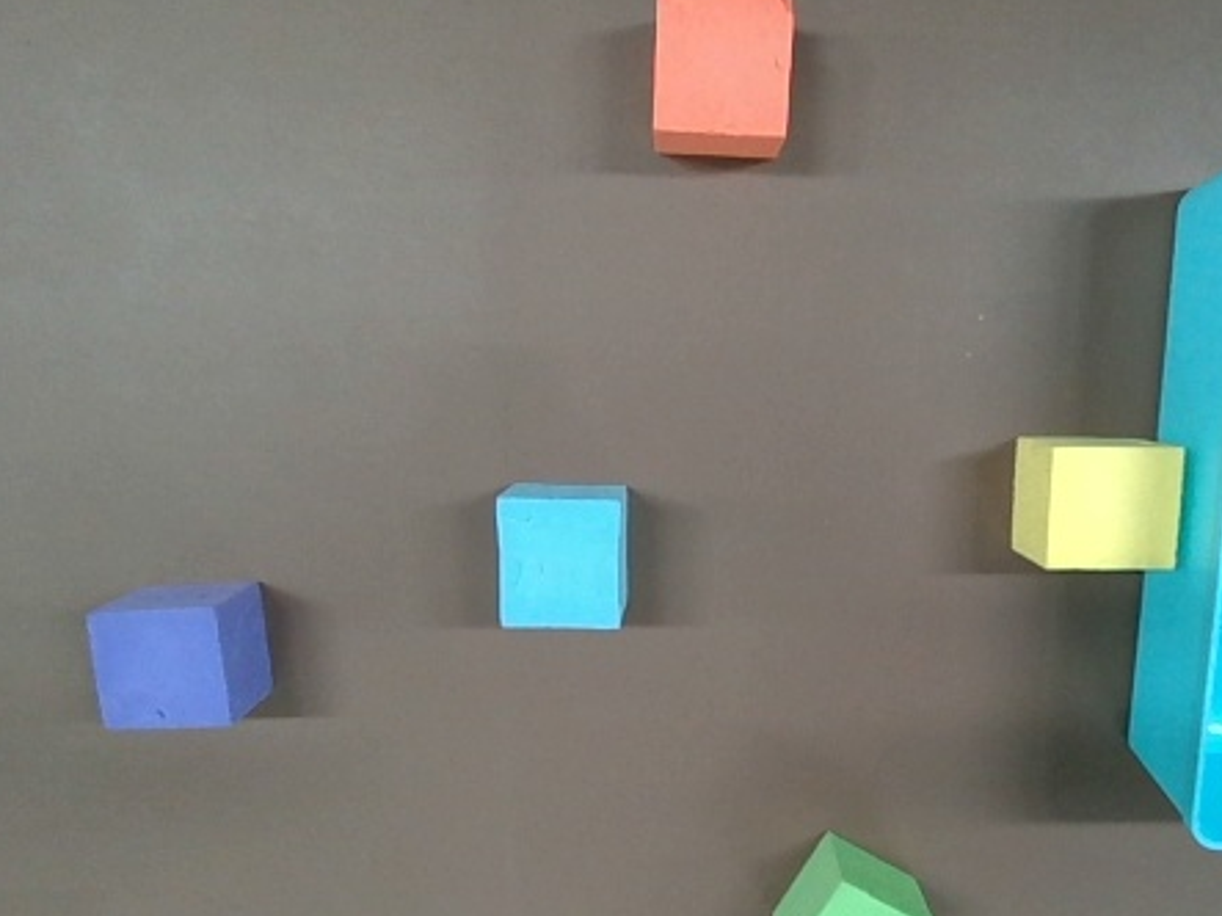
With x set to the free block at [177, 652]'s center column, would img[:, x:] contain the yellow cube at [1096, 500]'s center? yes
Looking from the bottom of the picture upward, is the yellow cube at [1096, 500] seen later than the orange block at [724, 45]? no
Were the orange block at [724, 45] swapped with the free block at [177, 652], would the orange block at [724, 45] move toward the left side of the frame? yes
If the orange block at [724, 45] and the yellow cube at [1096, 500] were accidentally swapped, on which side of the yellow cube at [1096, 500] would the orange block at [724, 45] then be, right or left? right
